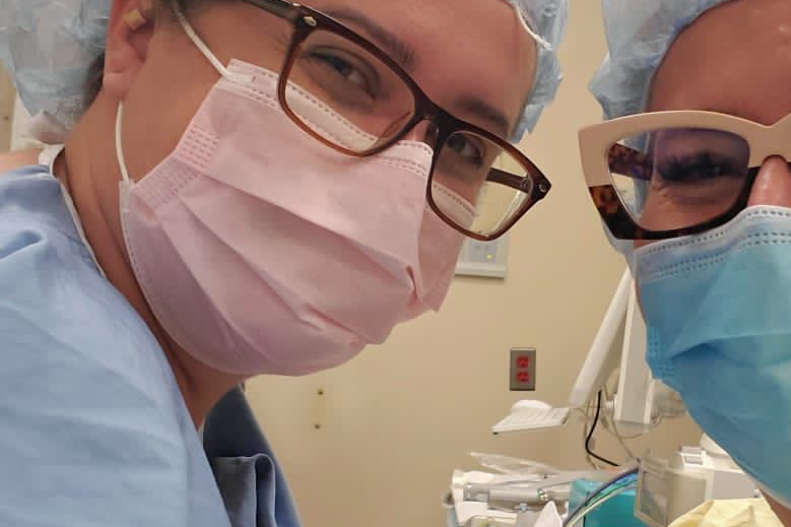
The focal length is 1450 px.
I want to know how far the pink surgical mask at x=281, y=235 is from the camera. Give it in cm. Its depth is about 56.4 centimetres.
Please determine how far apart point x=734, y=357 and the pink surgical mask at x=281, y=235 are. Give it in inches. Somewhere around 7.2 inches.
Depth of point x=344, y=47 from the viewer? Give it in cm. The camera is 57.2 centimetres from point x=344, y=47.
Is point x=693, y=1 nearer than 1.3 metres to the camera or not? yes
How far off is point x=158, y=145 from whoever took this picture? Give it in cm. 56.5 centimetres.
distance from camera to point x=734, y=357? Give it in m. Roughly 0.518 metres.
